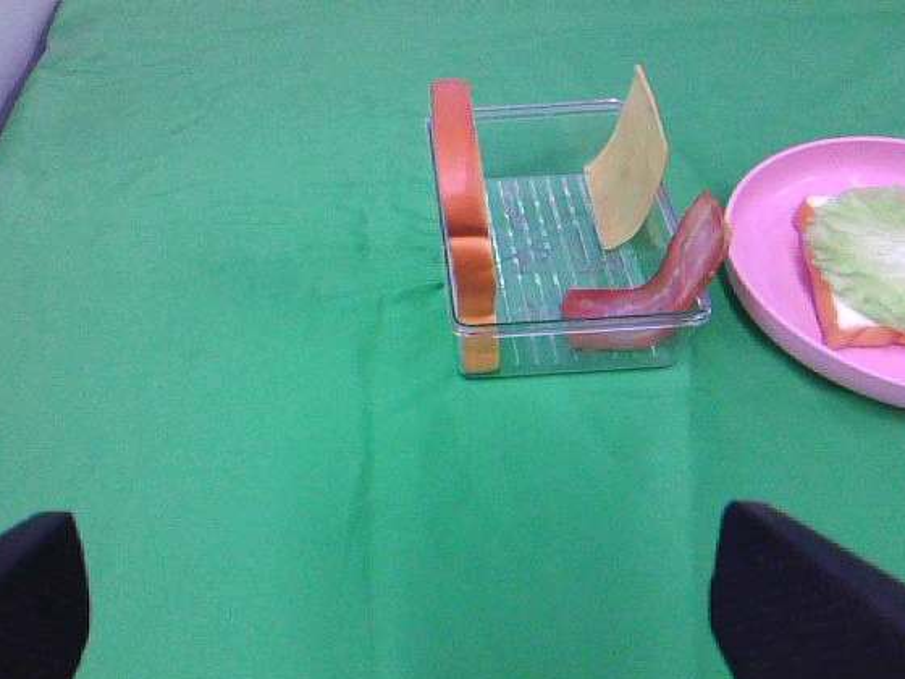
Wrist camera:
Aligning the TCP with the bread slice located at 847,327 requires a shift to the right.
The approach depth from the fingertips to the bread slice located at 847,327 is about 303 mm.
